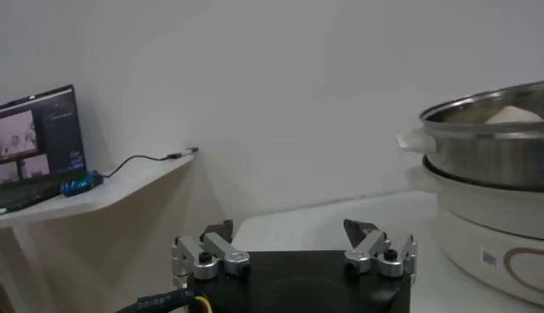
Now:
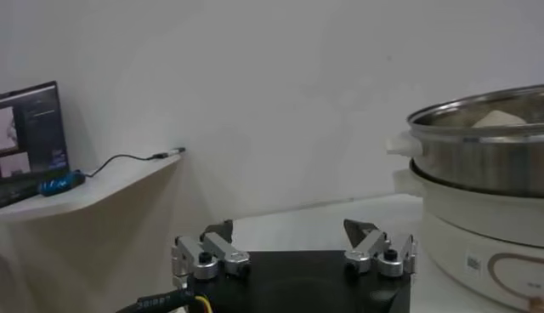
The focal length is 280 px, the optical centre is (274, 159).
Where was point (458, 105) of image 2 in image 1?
[471, 101]
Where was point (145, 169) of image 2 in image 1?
[160, 169]
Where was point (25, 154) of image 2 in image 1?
[45, 156]
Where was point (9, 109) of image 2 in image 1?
[29, 112]
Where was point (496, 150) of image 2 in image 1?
[512, 146]
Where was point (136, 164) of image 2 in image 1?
[151, 164]
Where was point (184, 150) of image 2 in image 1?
[197, 150]
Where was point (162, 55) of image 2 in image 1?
[175, 58]
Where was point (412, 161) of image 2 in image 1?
[425, 157]
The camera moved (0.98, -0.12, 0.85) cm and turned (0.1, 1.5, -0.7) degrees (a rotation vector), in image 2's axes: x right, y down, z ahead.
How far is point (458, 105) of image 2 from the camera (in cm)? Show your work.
Same point in image 1: (471, 101)
Lens distortion: small
With the camera's turn undone = (471, 101) rotated by (-0.1, -1.5, 0.7) degrees = (461, 105)
Shift in x = 461 - 458 = 3 px, too small to triangulate
Depth ≈ 47.1 cm
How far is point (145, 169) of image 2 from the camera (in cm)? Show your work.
Same point in image 1: (160, 169)
Lens distortion: small
With the camera's turn undone = (160, 169) rotated by (-0.1, -1.5, 0.7) degrees = (151, 168)
Shift in x = 151 - 145 = 6 px, too small to triangulate
Depth ≈ 59.2 cm
